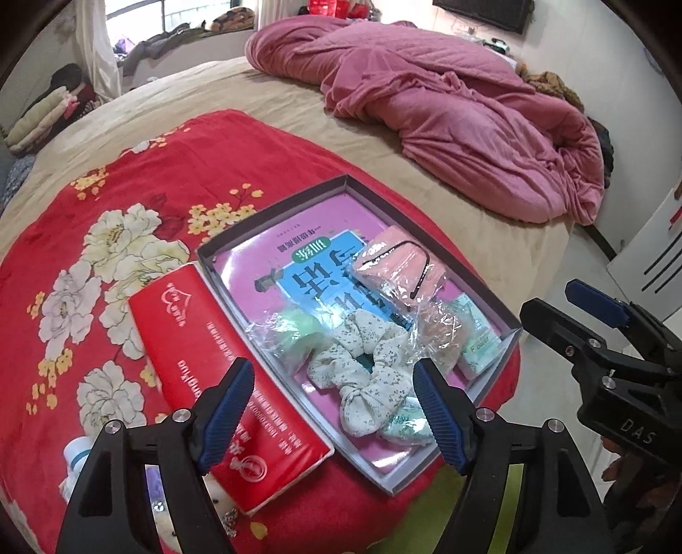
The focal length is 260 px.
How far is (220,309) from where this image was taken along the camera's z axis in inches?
7.01

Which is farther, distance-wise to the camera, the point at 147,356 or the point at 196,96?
the point at 196,96

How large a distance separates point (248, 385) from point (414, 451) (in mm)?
173

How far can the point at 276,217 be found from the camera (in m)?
0.312

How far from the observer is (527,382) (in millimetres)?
745

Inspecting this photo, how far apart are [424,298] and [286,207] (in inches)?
7.73

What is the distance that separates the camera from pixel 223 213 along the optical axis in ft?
1.079

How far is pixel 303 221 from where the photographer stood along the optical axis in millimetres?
322

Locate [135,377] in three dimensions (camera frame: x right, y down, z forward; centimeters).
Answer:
(-20.7, 8.8, 20.1)

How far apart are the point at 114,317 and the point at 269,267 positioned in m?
0.205

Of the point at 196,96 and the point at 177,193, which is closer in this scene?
the point at 177,193

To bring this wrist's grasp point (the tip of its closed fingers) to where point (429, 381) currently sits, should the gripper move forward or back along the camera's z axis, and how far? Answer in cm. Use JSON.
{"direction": "back", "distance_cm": 3.5}

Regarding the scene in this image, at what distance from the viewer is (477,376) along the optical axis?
0.778 ft

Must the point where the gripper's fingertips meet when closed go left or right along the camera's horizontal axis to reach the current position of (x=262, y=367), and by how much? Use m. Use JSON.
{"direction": "left", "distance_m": 0.048}

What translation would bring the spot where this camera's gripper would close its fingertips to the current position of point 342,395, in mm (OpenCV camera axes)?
(5, 47, 67)

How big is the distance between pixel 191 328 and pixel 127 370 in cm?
13.9

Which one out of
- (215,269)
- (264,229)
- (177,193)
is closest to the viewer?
(215,269)

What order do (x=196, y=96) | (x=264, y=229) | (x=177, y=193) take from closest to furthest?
(x=264, y=229) < (x=177, y=193) < (x=196, y=96)

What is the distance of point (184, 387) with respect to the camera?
0.453 ft

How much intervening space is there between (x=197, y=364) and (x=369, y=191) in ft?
0.938

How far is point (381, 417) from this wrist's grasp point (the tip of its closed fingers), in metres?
0.082

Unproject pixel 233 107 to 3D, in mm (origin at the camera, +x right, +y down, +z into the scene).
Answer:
(-279, -501, 548)

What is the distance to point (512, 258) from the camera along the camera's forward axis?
35.0 cm

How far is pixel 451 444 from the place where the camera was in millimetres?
70

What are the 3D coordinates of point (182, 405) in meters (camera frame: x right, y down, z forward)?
(-0.095, 0.071, 0.132)

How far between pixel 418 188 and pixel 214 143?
39.7 cm

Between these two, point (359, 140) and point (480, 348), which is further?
point (359, 140)
